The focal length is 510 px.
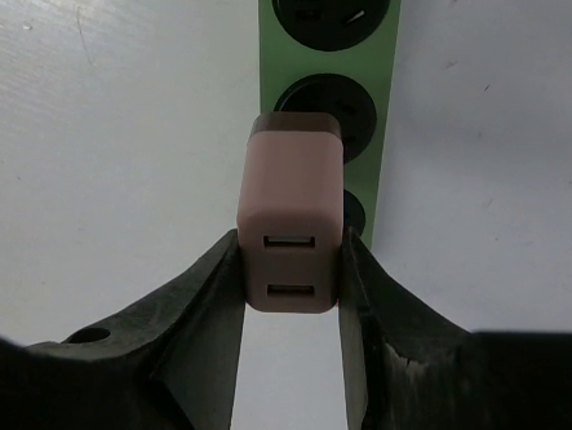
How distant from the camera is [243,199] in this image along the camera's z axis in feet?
0.41

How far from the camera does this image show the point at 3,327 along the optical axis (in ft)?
0.90

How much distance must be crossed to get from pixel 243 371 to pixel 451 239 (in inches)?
8.00

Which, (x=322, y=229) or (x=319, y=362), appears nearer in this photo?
(x=319, y=362)

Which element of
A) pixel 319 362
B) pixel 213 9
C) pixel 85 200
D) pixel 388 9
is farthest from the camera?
pixel 85 200

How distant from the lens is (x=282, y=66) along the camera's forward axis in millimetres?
165

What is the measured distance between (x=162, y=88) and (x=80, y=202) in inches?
2.69

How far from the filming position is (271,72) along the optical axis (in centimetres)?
16.7

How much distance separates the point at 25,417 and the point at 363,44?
15.0cm

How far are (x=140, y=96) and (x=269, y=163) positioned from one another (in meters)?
0.09

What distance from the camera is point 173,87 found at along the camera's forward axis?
198 mm

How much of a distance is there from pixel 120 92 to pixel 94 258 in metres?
0.09

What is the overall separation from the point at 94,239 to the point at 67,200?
0.02m

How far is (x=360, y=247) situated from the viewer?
4.96 inches

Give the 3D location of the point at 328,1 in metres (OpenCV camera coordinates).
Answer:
(0.013, -0.065, 0.150)

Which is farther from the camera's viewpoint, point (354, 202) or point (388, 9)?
point (354, 202)

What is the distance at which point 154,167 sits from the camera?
8.64 inches

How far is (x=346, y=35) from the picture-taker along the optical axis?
0.16 m

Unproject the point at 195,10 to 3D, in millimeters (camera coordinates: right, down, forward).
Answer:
(-33, -74, 181)

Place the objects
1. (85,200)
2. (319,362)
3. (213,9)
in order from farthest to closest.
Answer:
(85,200) → (213,9) → (319,362)

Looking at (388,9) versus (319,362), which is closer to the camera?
(319,362)

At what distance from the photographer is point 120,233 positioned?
0.24 metres

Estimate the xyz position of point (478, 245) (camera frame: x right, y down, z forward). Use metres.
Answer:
(0.097, 0.015, 0.253)
